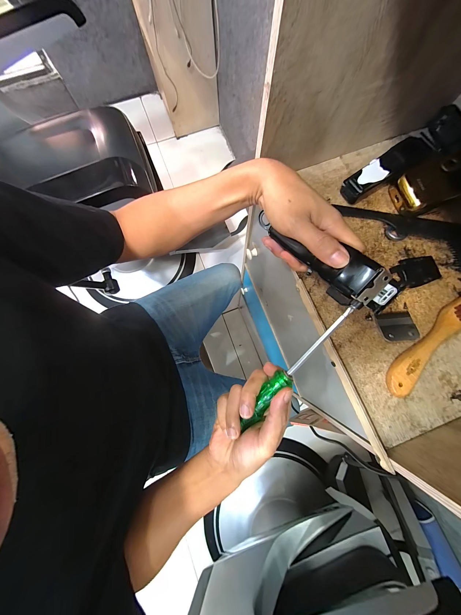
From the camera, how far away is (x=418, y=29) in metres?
0.20

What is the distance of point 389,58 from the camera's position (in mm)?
215

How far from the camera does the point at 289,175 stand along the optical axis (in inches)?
9.26

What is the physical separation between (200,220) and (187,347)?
34.8cm

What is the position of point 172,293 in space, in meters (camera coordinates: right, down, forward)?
(-0.163, -0.041, 0.614)

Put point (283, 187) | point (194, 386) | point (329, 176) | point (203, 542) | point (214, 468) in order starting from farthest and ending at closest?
point (203, 542)
point (194, 386)
point (329, 176)
point (214, 468)
point (283, 187)

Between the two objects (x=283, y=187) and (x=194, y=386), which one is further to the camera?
(x=194, y=386)

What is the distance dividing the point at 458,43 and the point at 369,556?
2.958 ft

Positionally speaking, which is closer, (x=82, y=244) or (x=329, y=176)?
(x=82, y=244)

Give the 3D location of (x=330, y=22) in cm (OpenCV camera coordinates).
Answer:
(7.8, -22.3, 17.1)

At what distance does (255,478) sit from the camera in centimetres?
99.7

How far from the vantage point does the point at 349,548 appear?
1.739 ft

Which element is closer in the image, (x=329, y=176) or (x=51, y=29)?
(x=329, y=176)

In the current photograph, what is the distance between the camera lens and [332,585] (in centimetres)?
47.9

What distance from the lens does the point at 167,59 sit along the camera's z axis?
1030 millimetres

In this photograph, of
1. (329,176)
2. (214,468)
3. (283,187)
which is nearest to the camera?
(283,187)

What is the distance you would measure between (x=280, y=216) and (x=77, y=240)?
0.26 m

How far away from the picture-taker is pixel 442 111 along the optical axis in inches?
12.28

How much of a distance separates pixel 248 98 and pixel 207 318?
1.02 meters

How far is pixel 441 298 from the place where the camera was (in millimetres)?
286

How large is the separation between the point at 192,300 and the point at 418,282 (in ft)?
1.59

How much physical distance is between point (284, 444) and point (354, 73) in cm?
121.5

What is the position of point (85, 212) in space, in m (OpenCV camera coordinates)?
(-0.199, -0.130, 0.300)
